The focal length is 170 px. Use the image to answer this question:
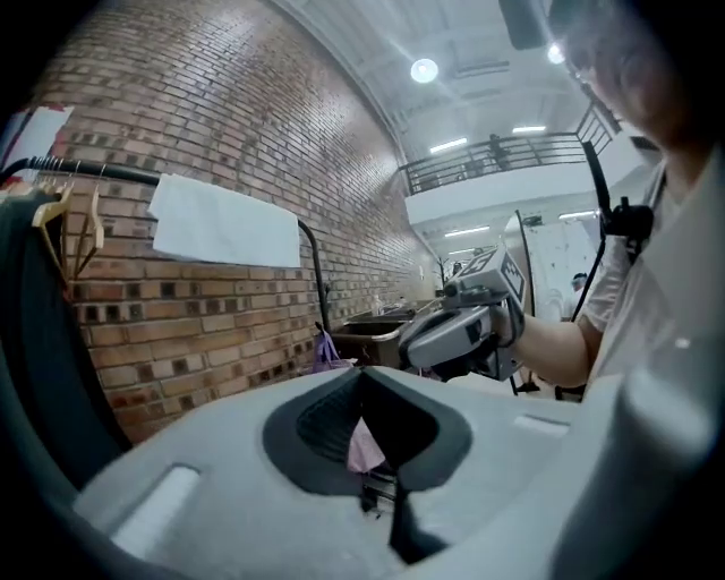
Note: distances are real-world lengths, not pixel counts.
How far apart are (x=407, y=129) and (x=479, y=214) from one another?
3164 millimetres

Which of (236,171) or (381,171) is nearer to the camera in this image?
(236,171)

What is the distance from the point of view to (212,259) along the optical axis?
0.32m

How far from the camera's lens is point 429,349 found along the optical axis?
15.0cm

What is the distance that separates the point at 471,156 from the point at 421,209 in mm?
1745

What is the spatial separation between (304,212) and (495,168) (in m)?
4.23

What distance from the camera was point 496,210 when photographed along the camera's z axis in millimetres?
2854

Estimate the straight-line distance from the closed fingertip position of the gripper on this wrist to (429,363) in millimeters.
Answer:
75

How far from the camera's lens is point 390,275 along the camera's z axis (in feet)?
6.34

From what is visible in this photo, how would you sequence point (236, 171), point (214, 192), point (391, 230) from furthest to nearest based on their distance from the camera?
point (391, 230)
point (236, 171)
point (214, 192)

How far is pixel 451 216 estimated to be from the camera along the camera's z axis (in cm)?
317.6

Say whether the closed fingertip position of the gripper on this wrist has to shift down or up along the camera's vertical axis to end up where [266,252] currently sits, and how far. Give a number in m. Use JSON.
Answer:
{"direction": "up", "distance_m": 0.152}

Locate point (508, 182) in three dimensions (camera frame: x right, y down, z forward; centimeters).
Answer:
(289.1, -206.4, 249.6)

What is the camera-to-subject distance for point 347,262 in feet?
4.00

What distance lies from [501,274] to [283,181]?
39.87 inches

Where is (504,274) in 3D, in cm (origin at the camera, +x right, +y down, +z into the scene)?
(16.1, -1.3, 16.2)

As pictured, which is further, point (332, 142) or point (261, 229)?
point (332, 142)

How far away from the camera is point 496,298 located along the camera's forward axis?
0.16m

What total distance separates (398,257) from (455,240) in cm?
350.8

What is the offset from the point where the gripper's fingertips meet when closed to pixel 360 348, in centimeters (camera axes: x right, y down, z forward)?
(-1.9, 21.0, 58.5)

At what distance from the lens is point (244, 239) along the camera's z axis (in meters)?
0.39

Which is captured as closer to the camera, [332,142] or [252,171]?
[252,171]

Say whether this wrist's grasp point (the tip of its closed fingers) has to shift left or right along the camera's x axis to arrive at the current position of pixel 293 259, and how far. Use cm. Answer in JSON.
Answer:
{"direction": "left", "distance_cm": 23.6}

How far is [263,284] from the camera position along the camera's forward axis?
658 millimetres

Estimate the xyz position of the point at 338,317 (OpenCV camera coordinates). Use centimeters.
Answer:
(-15.8, 20.0, 105.2)

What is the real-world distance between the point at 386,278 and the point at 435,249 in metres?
4.17

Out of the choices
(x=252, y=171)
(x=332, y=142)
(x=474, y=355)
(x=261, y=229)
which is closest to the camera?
(x=474, y=355)
